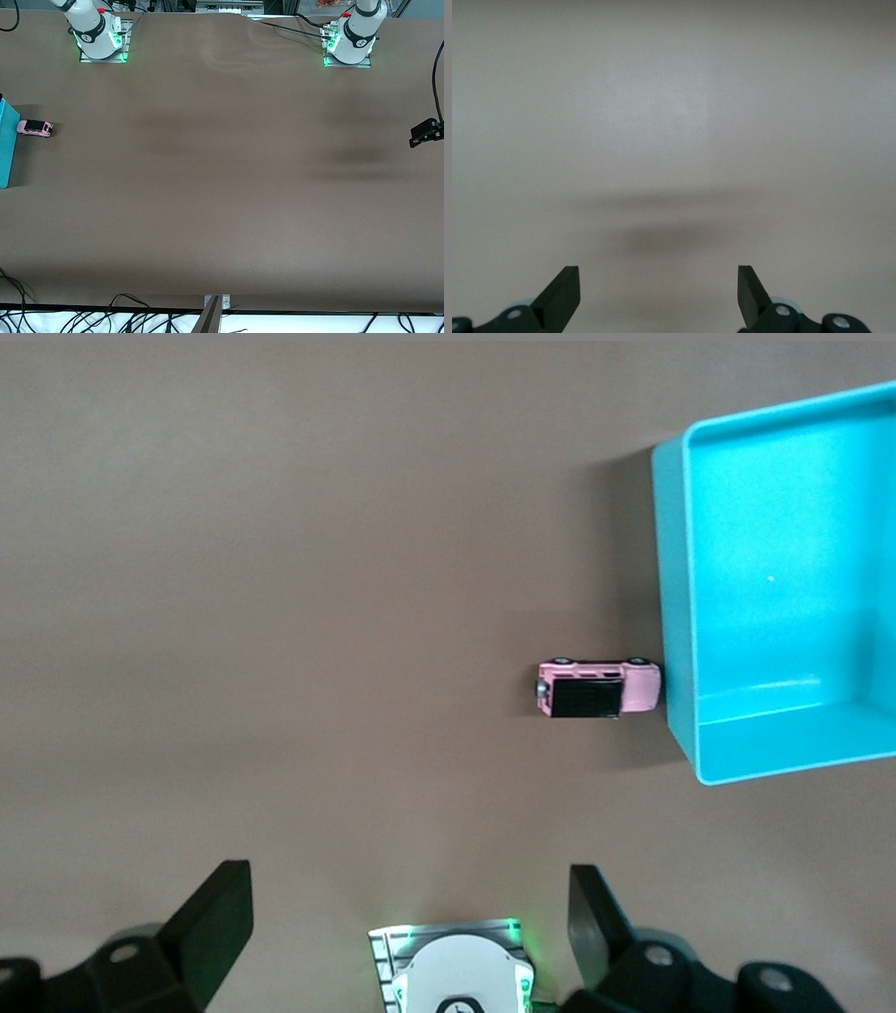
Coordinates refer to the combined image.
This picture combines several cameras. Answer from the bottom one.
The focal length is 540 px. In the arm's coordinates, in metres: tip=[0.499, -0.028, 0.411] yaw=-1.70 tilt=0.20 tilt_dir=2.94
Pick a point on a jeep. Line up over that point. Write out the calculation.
Jeep: pixel (600, 689)
Where the gripper would land: (442, 610)
Error right in the image ≈ 0.158 m
Error up in the image ≈ -0.075 m
Image right, in the arm's axes = (cos(yaw), sin(yaw)) = (cos(-1.70), sin(-1.70)) = (-0.129, -0.992)
Image up, in the arm's axes = (-sin(yaw), cos(yaw)) = (0.992, -0.129)
Move = error right · image right + error up · image up = 0.158 · (-0.129, -0.992) + (-0.075) · (0.992, -0.129) = (-0.095, -0.147) m
New position = tip + move = (0.499, -0.028) + (-0.095, -0.147) = (0.404, -0.175) m
Length of the move = √((-0.095)² + (-0.147)²) = 0.175 m
Lined up before the move (within 0.02 m)? 0.175 ≥ 0.02, so no
